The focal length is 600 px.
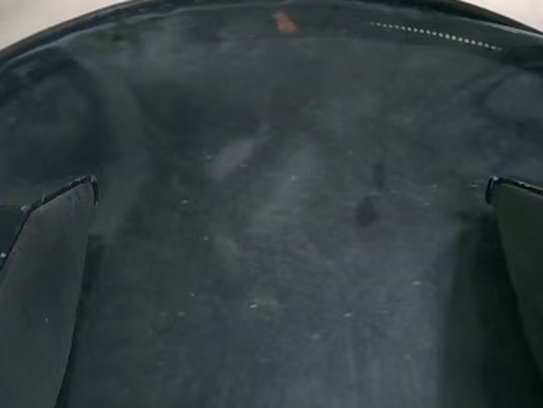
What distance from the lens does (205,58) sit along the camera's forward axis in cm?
14.0

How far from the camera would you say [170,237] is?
10.9 centimetres

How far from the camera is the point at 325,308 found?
3.91 inches

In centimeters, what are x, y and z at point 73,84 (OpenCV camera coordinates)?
(-4.6, -2.8, 13.6)

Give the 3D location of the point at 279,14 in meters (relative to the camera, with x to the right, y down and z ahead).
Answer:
(0.002, -0.047, 0.146)

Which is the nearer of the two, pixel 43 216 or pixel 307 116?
pixel 43 216

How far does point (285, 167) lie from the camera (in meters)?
0.118

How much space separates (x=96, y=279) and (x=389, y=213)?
5.3 centimetres

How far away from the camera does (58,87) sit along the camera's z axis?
0.136 meters

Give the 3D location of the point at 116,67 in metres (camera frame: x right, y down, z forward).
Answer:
(-0.037, -0.032, 0.139)

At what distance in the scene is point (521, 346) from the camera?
0.306 feet

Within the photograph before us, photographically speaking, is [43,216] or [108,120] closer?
[43,216]

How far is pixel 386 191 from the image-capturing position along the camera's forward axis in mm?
114

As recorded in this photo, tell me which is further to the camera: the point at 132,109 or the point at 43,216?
the point at 132,109

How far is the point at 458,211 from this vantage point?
0.362 feet

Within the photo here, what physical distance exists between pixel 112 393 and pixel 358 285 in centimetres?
4.2

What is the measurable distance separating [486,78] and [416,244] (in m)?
0.047

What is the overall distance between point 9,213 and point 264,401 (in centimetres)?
4.5

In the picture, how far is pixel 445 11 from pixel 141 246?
0.090 meters

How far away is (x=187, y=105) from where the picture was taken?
0.130 m

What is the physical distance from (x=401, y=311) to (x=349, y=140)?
0.038 m
